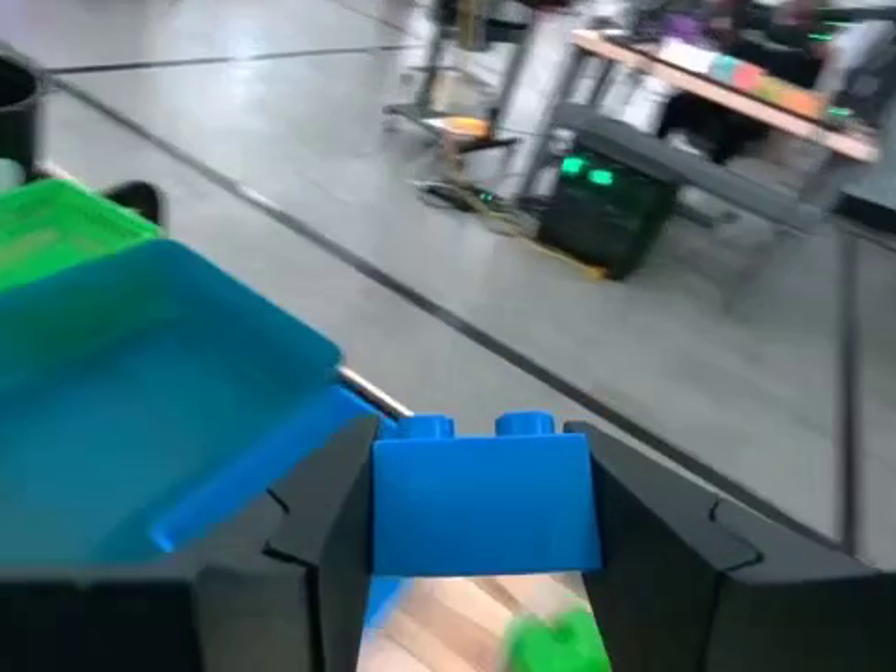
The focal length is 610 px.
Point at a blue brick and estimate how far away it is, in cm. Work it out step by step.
Location: (482, 497)
Edge pixels: (375, 498), (591, 490)
Size in pixels = √((591 - 375)² + (498 - 490)²) = 216 px
True size ≈ 3.2 cm
Distance = focal length · true size / size in pixels = 610 · 3.2 / 216 = 9.0 cm
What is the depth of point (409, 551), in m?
0.086
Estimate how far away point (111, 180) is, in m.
2.254
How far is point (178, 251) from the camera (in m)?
0.462
